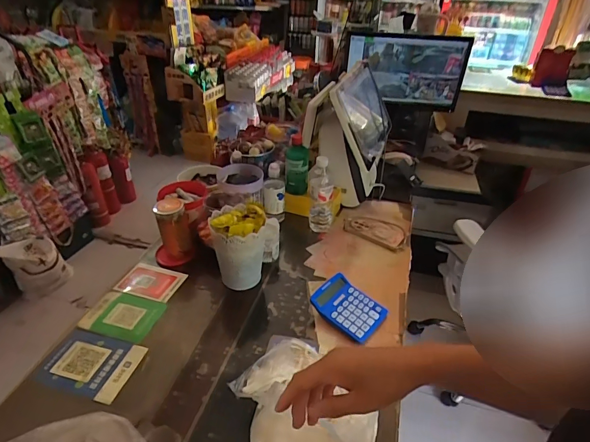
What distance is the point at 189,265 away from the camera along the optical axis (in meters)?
1.012

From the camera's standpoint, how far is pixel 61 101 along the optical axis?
7.482ft

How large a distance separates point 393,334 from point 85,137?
2.416m

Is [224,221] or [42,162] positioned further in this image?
[42,162]

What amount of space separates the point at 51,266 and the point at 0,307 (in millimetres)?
305

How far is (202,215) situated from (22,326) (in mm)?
1301

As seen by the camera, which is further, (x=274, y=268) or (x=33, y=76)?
(x=33, y=76)

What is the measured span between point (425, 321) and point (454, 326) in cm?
11.8

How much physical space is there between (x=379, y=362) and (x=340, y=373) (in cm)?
3.9

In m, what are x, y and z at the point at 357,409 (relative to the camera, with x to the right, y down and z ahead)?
(0.060, 0.182, 0.378)

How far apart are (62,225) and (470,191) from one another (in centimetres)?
215.2

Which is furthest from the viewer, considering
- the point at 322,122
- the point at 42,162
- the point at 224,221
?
the point at 42,162

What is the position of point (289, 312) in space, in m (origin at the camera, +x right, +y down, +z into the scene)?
(-0.013, 0.206, 0.880)

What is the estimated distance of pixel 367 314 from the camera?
2.812ft

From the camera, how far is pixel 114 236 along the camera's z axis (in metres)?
2.500

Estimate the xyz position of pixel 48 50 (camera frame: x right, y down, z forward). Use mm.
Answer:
(-1434, -993, 2280)

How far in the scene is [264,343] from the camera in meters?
0.817

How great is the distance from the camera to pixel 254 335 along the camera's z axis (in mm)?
1023

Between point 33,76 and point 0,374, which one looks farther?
point 33,76

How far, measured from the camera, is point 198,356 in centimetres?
78.0

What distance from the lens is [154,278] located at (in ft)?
3.228

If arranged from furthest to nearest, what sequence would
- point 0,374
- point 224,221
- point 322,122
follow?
point 0,374 → point 322,122 → point 224,221

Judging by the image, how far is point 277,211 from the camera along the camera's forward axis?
1170mm
